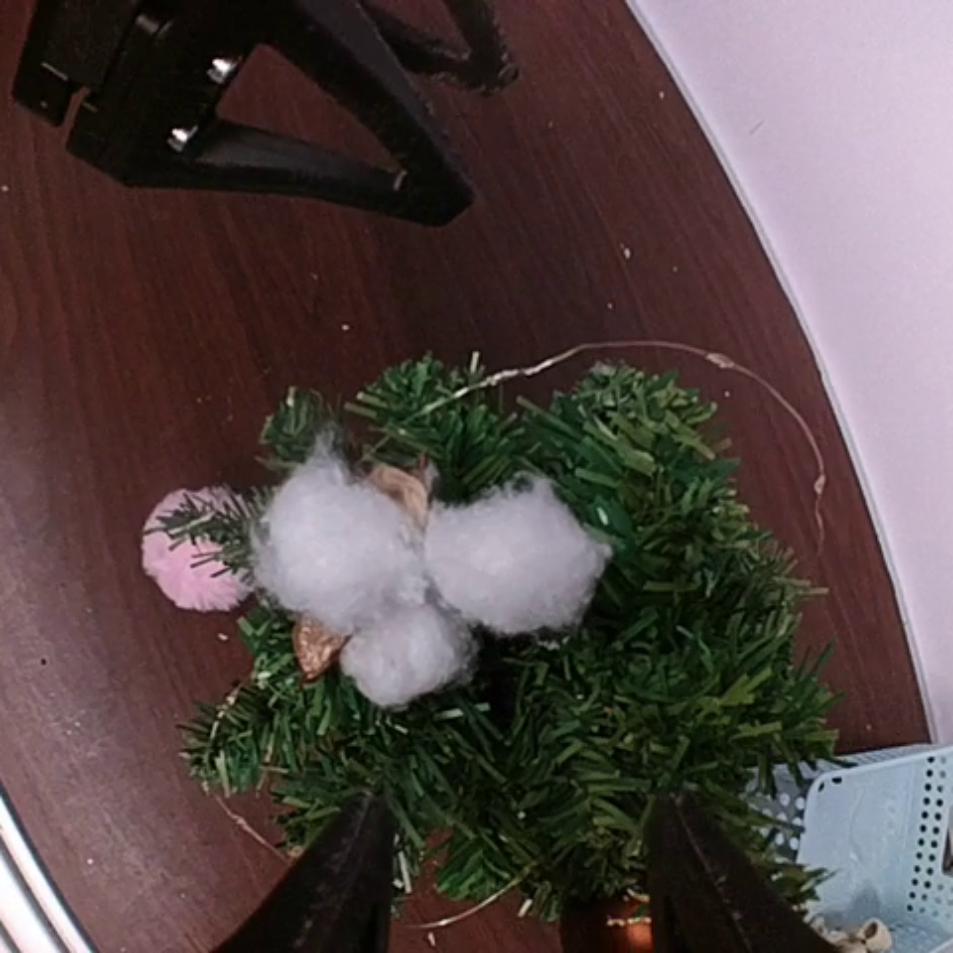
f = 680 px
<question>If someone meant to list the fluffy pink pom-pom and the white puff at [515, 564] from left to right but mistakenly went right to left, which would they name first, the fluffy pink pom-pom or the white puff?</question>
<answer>The white puff</answer>
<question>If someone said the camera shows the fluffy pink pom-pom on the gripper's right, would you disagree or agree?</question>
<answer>Disagree</answer>
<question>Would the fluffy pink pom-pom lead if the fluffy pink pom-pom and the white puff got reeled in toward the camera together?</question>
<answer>No</answer>
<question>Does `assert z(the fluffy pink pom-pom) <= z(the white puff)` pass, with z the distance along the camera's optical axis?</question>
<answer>No</answer>
